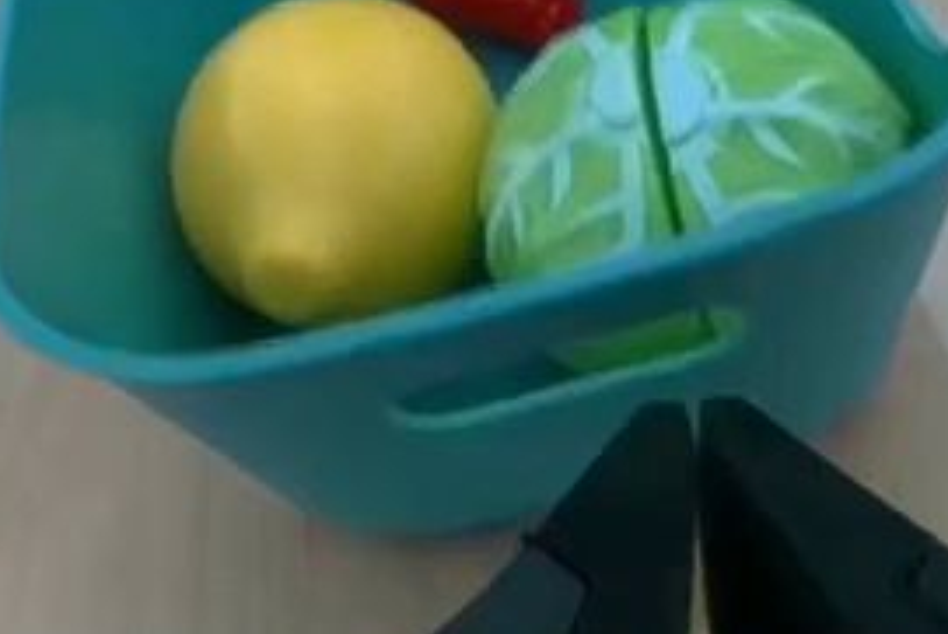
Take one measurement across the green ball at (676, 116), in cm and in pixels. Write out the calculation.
Actual size ≈ 4.6 cm
Endpoints: (483, 176), (861, 59)
Size in the image = √((861 - 483)² + (176 - 59)²) = 396 px
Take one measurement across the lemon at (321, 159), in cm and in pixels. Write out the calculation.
Actual size ≈ 3.9 cm
Endpoints: (173, 159), (480, 159)
Size in the image = 480 - 173 = 307 px
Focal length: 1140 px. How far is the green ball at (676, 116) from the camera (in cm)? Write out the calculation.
Depth = focal length · actual size / size in the image = 1140 · 4.6 / 396 = 13.2 cm
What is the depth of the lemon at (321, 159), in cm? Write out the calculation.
Depth = focal length · actual size / size in the image = 1140 · 3.9 / 307 = 14.5 cm
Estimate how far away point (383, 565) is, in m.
0.15
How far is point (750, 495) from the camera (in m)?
0.08
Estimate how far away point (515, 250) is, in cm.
13.2
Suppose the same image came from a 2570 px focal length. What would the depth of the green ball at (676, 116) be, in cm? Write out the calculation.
Depth = focal length · actual size / size in the image = 2570 · 4.6 / 396 = 29.9 cm
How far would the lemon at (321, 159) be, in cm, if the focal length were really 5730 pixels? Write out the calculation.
Depth = focal length · actual size / size in the image = 5730 · 3.9 / 307 = 72.8 cm
